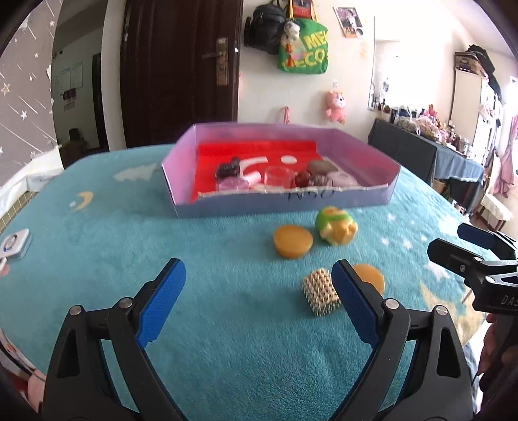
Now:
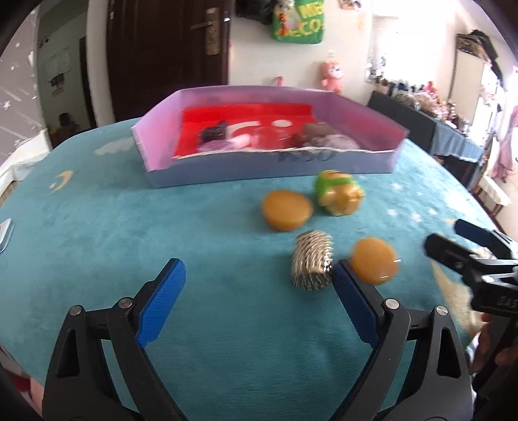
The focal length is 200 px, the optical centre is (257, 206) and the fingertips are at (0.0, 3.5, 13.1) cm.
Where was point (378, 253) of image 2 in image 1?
[370, 277]
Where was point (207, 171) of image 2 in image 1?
[225, 206]
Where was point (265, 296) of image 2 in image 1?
[276, 312]
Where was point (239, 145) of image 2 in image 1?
[252, 182]
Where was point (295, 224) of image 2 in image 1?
[300, 253]
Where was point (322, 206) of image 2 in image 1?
[323, 238]
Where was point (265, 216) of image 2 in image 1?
[276, 247]
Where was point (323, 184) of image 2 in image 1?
[324, 219]
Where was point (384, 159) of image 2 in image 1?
[379, 193]
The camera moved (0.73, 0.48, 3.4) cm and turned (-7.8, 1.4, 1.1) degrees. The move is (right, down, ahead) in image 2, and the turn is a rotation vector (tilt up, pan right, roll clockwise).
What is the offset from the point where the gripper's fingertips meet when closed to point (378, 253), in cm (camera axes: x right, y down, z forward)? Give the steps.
Same point in image 1: (370, 277)
Lens distortion: too large to triangulate
Depth by eye ≈ 11.8 cm
Right of the camera ≈ 8.4 cm
Down from the camera ≈ 3.3 cm
Offset = (right, down, depth) − fingertips = (8.4, 3.3, 11.8) − (0.0, 3.5, 13.1) = (8.4, -0.2, -1.3) cm
Between the fingers? no
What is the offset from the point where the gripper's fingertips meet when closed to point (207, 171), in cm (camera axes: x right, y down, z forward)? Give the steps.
Same point in image 1: (225, 206)
Lens distortion: too large to triangulate
Depth by eye ≈ 18.0 cm
Right of the camera ≈ -4.6 cm
Down from the camera ≈ -3.3 cm
Offset = (right, down, depth) − fingertips = (-4.6, -3.3, 18.0) − (0.0, 3.5, 13.1) = (-4.6, -6.8, 4.9) cm
Between the fingers? no
